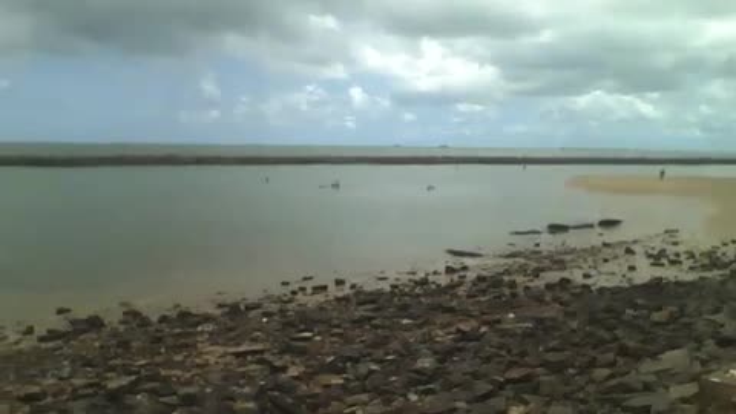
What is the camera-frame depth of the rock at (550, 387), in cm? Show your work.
Edge pixels: (538, 389), (565, 389)
Actual size across the line of sight ≈ 34.7 cm
Size in pixels = 565 − 538 = 27 px
Focal length ≈ 710 px
Depth = focal length × actual size / size in pixels = 710 × 34.7 / 27 = 912.5 cm
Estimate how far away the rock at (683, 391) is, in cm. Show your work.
Edge pixels: (667, 393), (699, 388)
Actual size across the line of sight ≈ 36.5 cm
Size in pixels = √((699 − 667)² + (393 − 388)²) = 32 px
Depth = focal length × actual size / size in pixels = 710 × 36.5 / 32 = 809.8 cm
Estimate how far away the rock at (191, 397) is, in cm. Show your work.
Edge pixels: (177, 395), (201, 395)
Actual size across the line of sight ≈ 33.9 cm
Size in pixels = 201 − 177 = 24 px
Depth = focal length × actual size / size in pixels = 710 × 33.9 / 24 = 1002.9 cm
